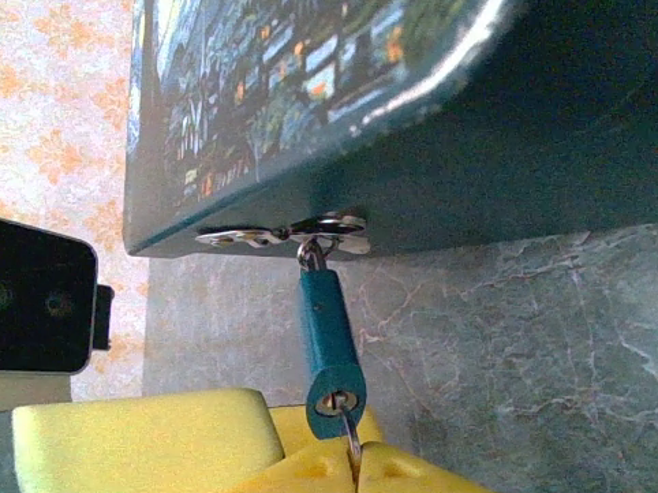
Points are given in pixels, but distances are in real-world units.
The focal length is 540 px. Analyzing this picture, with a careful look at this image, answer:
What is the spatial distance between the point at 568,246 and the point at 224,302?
0.813ft

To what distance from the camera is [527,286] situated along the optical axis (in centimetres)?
12.0

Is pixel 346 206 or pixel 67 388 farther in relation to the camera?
pixel 67 388

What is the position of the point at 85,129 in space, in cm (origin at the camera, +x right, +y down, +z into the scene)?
(-27.7, -13.3, 62.8)

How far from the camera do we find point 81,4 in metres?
0.630

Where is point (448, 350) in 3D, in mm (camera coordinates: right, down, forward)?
(33, 28, 143)

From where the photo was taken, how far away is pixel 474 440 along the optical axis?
13.1 centimetres

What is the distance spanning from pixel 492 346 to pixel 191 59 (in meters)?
0.092

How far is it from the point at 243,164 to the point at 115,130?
62.8cm

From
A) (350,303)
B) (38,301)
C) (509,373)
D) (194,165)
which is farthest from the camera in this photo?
(350,303)

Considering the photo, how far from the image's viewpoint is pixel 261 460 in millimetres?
89

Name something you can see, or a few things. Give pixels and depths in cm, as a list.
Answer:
- key (348, 426): 9.2 cm

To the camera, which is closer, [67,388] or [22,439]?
[22,439]

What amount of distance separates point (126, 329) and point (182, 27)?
58.6 cm

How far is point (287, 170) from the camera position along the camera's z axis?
0.060 metres

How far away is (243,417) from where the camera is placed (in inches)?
3.61

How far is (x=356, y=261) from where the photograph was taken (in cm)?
19.0

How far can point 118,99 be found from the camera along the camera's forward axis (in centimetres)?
64.4
